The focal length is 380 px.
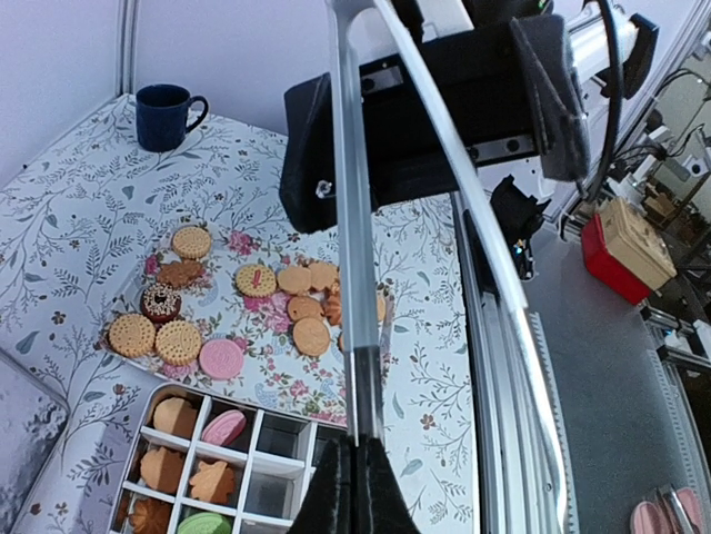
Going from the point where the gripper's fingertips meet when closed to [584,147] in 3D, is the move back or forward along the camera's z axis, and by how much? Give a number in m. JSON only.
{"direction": "forward", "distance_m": 0.025}

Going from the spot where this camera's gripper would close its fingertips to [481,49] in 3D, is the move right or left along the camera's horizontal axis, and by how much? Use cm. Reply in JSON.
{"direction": "right", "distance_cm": 5.2}

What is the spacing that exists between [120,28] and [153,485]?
768mm

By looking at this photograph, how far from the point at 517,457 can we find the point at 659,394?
422 mm

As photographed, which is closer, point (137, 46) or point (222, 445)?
point (222, 445)

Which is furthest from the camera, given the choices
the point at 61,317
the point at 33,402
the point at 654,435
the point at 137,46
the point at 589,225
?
the point at 589,225

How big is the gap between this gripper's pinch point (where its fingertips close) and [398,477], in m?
0.287

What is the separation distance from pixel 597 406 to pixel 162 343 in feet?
1.932

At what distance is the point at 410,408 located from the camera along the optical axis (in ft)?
1.268

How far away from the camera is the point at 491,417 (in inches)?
16.04

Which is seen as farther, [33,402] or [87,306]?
[87,306]

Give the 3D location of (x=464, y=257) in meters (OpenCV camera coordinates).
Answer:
(0.184, -0.007, 0.601)

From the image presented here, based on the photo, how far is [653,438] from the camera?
0.450 meters

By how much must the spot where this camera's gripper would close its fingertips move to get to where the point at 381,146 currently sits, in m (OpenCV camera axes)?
(0.013, -0.105, 0.074)

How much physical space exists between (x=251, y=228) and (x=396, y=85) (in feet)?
1.238

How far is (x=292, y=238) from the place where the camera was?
0.504 m

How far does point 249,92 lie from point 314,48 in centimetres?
15.9

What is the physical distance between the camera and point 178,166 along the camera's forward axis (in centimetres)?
53.2

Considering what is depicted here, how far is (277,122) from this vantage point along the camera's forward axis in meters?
0.710

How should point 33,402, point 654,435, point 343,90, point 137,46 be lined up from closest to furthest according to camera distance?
point 343,90 → point 33,402 → point 654,435 → point 137,46

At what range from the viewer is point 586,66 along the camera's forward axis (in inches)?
10.32

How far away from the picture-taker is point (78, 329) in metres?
0.316

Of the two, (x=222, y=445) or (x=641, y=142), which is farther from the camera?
(x=641, y=142)

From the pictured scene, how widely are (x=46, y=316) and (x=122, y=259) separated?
11.6cm

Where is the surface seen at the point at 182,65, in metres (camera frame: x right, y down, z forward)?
(-0.338, -0.392, 0.636)

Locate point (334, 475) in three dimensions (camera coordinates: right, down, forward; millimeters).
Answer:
(-4, 46, 73)

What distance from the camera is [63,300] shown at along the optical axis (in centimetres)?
32.8
